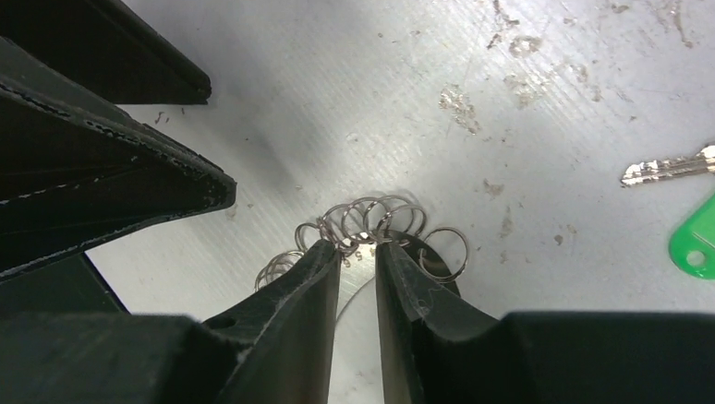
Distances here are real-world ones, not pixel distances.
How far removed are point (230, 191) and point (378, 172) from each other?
6.5cm

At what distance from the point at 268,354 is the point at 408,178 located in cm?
12.8

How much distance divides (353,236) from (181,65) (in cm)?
10.8

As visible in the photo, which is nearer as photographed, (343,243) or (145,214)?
(145,214)

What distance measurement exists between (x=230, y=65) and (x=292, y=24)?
0.04 metres

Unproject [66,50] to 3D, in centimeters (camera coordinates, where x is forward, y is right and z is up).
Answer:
(15.6, -11.4, 5.9)

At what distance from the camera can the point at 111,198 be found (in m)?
0.12

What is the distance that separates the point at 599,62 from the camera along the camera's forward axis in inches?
5.55

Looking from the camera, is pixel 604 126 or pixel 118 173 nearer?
pixel 118 173

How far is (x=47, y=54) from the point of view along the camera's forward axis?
0.511 feet

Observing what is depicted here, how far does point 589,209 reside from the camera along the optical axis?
15.2 cm

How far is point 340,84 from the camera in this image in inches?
6.88

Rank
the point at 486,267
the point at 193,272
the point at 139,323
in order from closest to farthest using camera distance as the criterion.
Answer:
the point at 139,323
the point at 486,267
the point at 193,272

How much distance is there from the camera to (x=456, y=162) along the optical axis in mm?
165

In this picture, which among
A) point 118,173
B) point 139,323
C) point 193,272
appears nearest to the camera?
point 139,323

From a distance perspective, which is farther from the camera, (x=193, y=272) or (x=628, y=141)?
(x=193, y=272)

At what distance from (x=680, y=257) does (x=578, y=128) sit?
2.36 inches

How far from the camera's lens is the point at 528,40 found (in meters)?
0.15

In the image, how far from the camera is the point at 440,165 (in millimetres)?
167

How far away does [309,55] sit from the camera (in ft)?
0.58

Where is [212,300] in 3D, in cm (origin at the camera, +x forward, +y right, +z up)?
(22.4, -8.0, -5.5)

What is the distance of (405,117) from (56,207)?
0.12 metres

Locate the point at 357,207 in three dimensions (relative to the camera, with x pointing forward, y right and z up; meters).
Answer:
(0.184, 0.000, -0.003)
